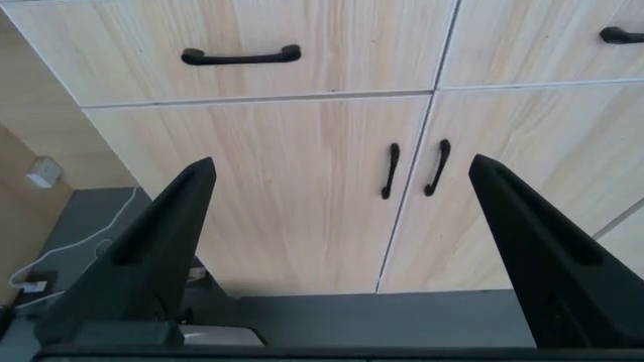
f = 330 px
Input: how far between the surface at (399, 28) and the surface at (63, 178)
(A) 96.7 cm (B) 154.1 cm
Output: (B) 154.1 cm
Input: Calculate the distance from the surface at (253, 264) to the surface at (294, 315).
(A) 109.2 cm (B) 26.4 cm (C) 12.9 cm (D) 53.7 cm
Output: (B) 26.4 cm
Input: How far does the camera sit from the surface at (294, 315)?
(A) 49.4 cm (B) 229.7 cm (C) 22.9 cm (D) 106.5 cm
Output: (D) 106.5 cm
Input: In terms of distance from the camera, by what margin does the surface at (63, 178) exceed the surface at (399, 28)?
(A) 214.4 cm (B) 100.0 cm (C) 459.9 cm (D) 46.6 cm
Output: (B) 100.0 cm
